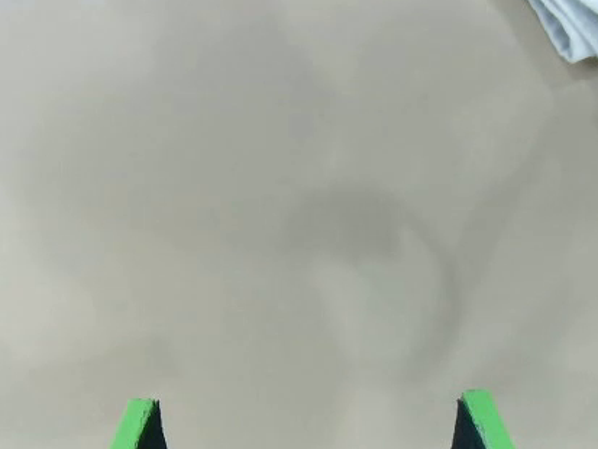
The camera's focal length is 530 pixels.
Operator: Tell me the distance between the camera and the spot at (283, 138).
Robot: It's 0.252 meters away.
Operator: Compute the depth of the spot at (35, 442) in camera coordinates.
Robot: Somewhere near 0.249 meters.
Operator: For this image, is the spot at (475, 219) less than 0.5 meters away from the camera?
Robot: yep
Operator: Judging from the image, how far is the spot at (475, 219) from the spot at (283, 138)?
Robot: Approximately 0.104 meters.
